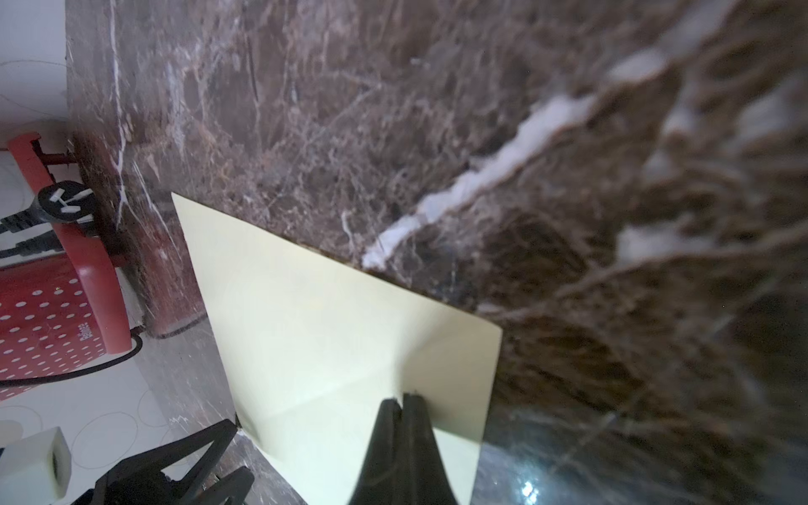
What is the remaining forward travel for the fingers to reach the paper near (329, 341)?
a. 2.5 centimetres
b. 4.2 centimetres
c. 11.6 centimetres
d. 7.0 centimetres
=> a
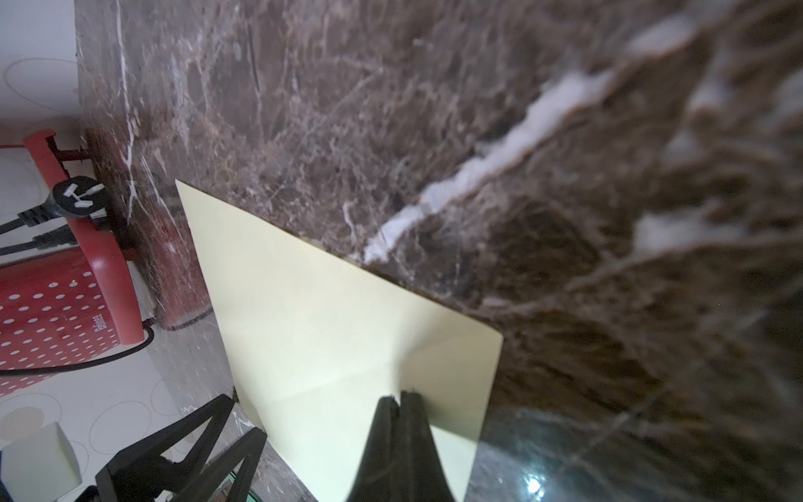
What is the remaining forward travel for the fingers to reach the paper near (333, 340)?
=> 2.4 centimetres
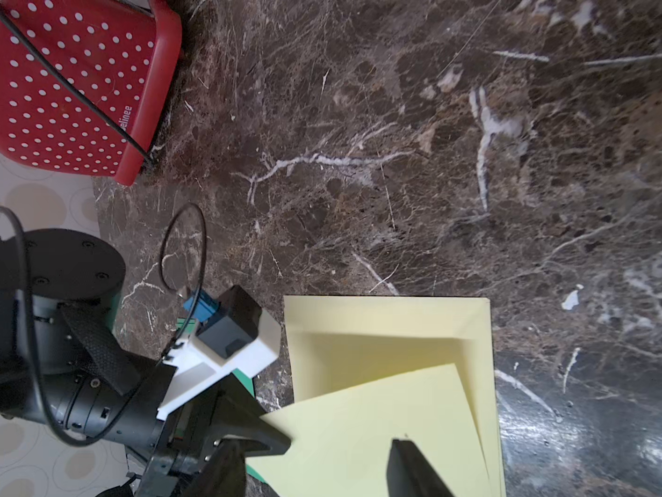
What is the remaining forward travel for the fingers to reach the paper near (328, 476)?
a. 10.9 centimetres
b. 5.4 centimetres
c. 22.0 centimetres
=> a
